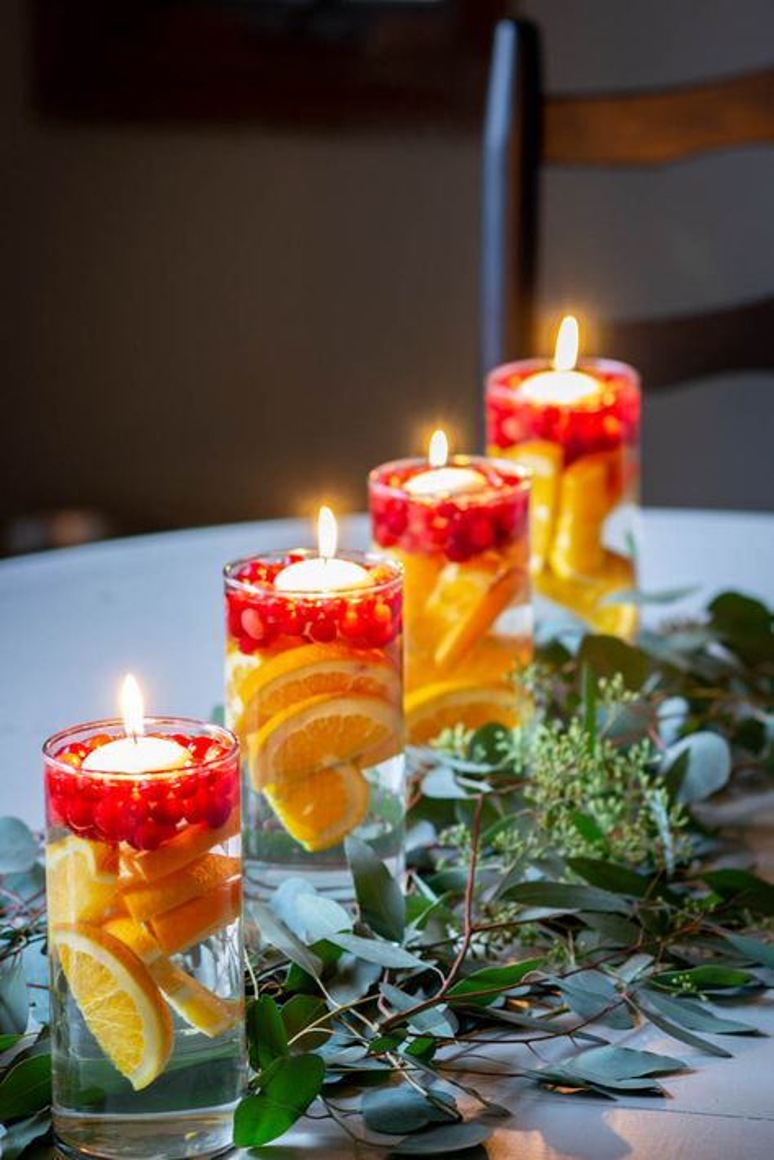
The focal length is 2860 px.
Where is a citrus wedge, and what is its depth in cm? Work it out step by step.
Pixel: (116, 1000)
Opposite edges: (74, 924), (159, 1074)
Size in the image = sqrt((159 - 74)^2 + (1074 - 924)^2) = 172 px
Actual size: about 7.4 cm
Depth = focal length * actual size / size in the image = 2860 * 7.4 / 172 = 123.0 cm
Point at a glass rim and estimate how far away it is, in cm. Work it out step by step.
Pixel: (147, 721)
Opposite edges: (41, 749), (237, 743)
Size in the image = sqrt((237 - 41)^2 + (749 - 743)^2) = 196 px
Actual size: about 8.7 cm
Depth = focal length * actual size / size in the image = 2860 * 8.7 / 196 = 126.9 cm
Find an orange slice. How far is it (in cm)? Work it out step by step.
Pixel: (312, 679)
Opposite edges: (239, 695), (392, 664)
Size in the image = sqrt((392 - 239)^2 + (695 - 664)^2) = 156 px
Actual size: about 7.9 cm
Depth = focal length * actual size / size in the image = 2860 * 7.9 / 156 = 144.8 cm
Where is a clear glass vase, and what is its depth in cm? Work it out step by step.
Pixel: (314, 721)
Opposite edges: (307, 552), (320, 891)
Size in the image = sqrt((320 - 307)^2 + (891 - 552)^2) = 339 px
Actual size: about 17.3 cm
Depth = focal length * actual size / size in the image = 2860 * 17.3 / 339 = 146.0 cm
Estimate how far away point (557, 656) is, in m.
1.818
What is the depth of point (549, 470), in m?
1.805
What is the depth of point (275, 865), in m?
1.478
